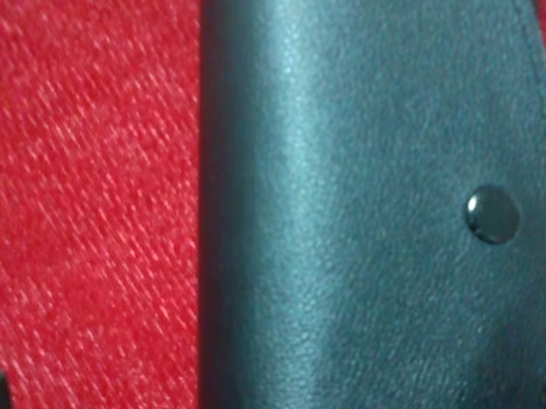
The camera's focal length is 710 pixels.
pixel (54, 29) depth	0.163 meters
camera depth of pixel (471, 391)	0.114 meters
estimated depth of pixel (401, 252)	0.115 meters
